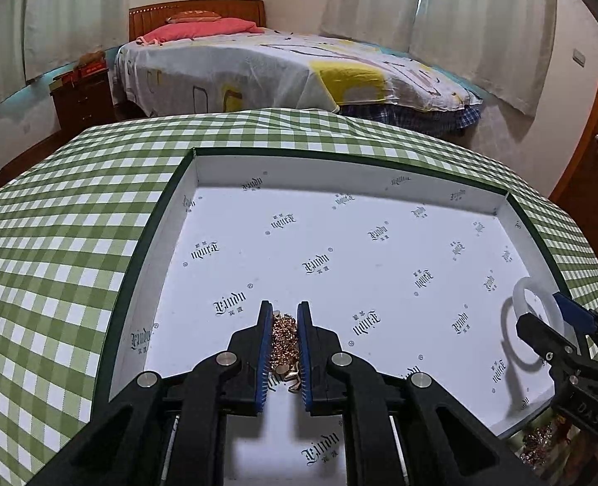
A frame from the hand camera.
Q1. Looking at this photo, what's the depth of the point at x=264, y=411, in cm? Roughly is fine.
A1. 10 centimeters

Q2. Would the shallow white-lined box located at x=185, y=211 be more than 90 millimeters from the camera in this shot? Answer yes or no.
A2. Yes

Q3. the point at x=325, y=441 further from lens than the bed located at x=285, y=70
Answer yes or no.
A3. No

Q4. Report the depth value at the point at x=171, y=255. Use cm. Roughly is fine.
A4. 15 centimeters

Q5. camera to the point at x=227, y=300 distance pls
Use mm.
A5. 135 millimeters

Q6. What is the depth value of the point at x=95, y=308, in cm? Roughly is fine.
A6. 12 centimeters

